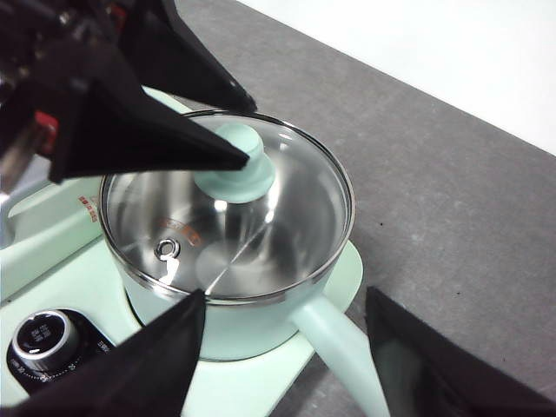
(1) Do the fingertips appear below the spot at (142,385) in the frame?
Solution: no
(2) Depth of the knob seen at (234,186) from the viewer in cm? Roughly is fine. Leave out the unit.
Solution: 22
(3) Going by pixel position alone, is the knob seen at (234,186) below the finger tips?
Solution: no
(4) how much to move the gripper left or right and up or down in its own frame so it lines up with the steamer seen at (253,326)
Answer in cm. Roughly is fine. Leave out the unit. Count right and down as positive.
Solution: -2, 7
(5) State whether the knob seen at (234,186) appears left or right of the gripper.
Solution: left
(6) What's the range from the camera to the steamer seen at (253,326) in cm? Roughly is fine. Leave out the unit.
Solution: 23
